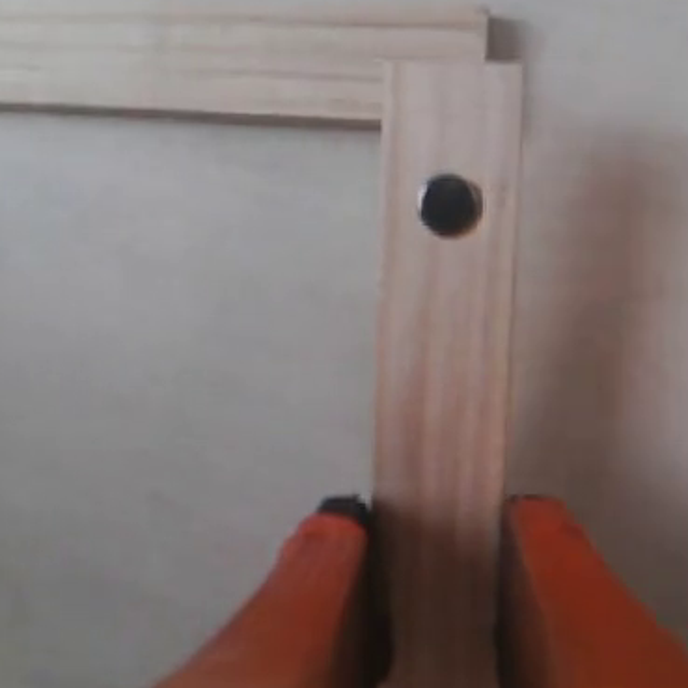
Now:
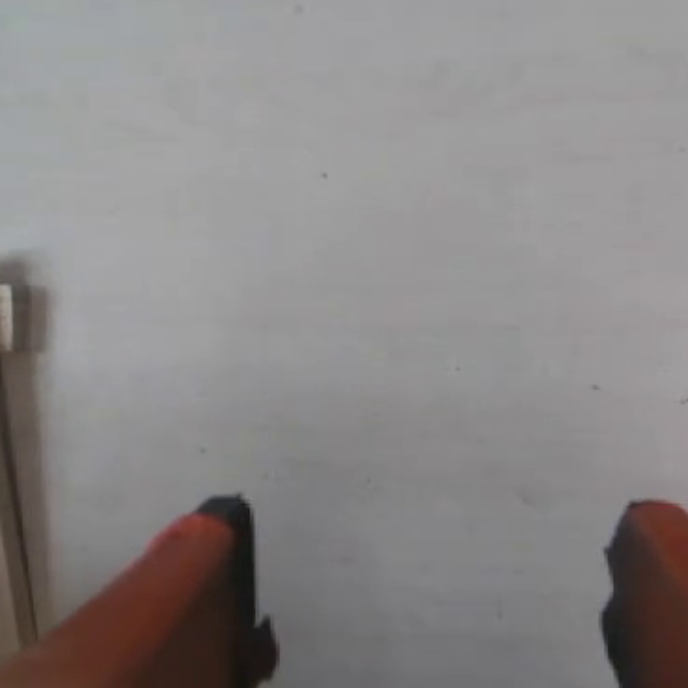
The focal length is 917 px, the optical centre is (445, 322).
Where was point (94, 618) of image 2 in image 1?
on the gripper
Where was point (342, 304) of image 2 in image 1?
out of view
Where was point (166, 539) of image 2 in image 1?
on the gripper
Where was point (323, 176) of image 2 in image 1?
out of view
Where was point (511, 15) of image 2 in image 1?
out of view
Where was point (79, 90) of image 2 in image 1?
out of view
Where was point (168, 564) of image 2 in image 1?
on the gripper
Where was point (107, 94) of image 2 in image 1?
out of view
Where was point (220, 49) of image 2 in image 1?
out of view
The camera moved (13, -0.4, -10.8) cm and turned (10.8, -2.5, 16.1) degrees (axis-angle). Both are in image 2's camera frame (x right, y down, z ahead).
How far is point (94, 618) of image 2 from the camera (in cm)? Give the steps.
In image 1: it moves with the camera, so can't triangulate
Depth by eye ≈ 8.5 cm
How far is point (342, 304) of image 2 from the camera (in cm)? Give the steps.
In image 1: out of view, so can't triangulate
Depth by eye ≈ 23.6 cm
